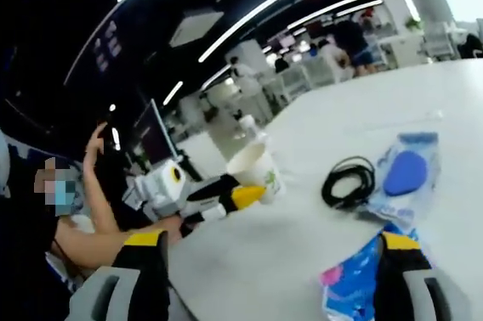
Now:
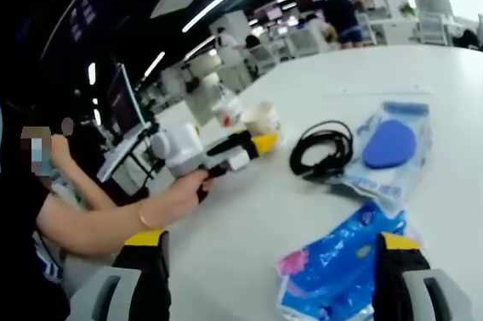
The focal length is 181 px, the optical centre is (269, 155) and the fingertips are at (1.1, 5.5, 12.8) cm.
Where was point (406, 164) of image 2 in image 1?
[420, 189]
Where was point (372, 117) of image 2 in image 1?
[389, 150]
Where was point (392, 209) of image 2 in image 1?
[407, 228]
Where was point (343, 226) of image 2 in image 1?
[369, 244]
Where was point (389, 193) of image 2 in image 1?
[405, 215]
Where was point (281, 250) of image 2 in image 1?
[320, 267]
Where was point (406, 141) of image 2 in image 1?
[419, 169]
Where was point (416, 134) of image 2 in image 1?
[427, 162]
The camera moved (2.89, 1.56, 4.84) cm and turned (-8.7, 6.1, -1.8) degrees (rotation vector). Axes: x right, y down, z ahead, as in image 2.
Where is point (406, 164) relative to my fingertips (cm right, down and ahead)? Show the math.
In image 1: (420, 189)
Lens distortion: too large to triangulate
Depth by eye ≈ 18.6 cm
Right of the camera ≈ 18.0 cm
Down from the camera ≈ 1.2 cm
From the fingertips = (right, down, depth) - fingertips = (18.0, 1.2, 18.6) - (1.1, 5.5, 12.8) = (16.9, -4.3, 5.8) cm
Between the fingers? no
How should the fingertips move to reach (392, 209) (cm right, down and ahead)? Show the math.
In image 1: (407, 228)
Lens distortion: too large to triangulate
Depth by eye ≈ 14.9 cm
Right of the camera ≈ 12.7 cm
Down from the camera ≈ 5.6 cm
From the fingertips = (right, down, depth) - fingertips = (12.7, 5.6, 14.9) - (1.1, 5.5, 12.8) = (11.6, 0.1, 2.1) cm
Between the fingers? no
